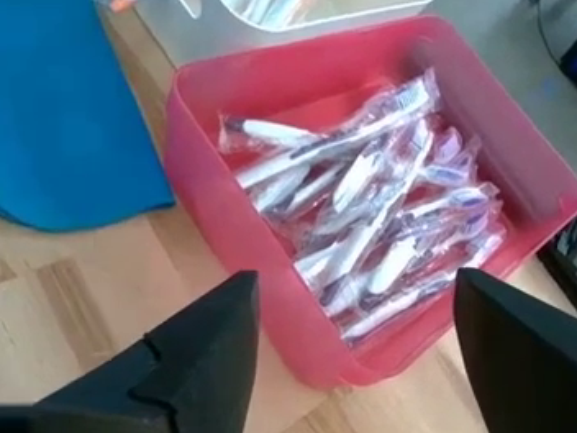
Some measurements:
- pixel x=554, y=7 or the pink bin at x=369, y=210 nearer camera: pink bin at x=369, y=210
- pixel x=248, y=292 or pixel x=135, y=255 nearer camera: pixel x=248, y=292
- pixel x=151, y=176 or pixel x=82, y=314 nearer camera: pixel x=82, y=314
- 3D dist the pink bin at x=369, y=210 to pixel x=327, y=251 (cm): 4.3
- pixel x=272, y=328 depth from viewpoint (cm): 28.5
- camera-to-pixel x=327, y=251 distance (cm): 30.5
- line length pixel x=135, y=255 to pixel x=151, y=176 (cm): 4.9
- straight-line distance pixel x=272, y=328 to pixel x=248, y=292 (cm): 19.4
